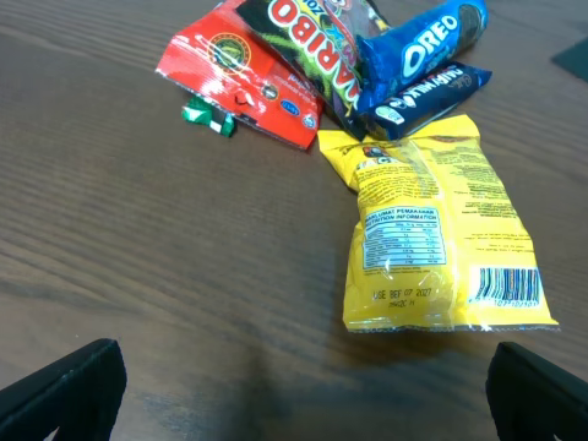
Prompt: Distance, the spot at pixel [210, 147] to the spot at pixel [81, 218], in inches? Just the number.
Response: 3.6

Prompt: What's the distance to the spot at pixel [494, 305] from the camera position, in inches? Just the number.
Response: 7.6

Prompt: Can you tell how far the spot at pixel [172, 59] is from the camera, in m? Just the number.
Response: 0.265

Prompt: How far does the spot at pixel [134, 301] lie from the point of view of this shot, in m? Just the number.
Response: 0.210

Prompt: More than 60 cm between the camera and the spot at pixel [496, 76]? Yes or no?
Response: no

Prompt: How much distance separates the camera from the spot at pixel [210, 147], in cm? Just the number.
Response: 27.6

